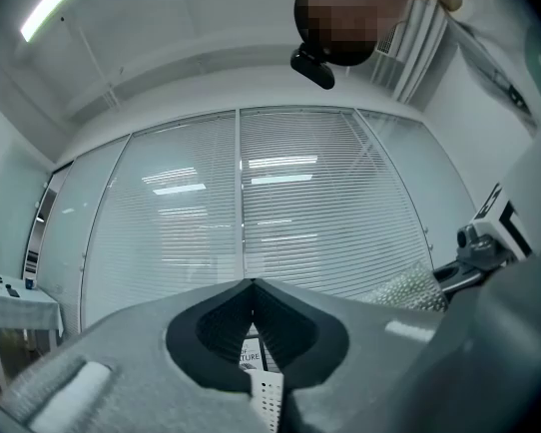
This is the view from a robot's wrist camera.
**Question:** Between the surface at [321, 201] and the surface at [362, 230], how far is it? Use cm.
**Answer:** 28.4 centimetres

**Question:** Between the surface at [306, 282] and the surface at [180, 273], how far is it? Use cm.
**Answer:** 61.0 centimetres

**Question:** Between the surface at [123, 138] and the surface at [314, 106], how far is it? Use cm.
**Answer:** 200.3 centimetres

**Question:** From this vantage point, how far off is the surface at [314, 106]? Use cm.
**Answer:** 119.9 centimetres

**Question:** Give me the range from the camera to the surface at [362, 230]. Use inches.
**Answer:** 30.6 inches

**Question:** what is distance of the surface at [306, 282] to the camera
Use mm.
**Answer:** 669 millimetres

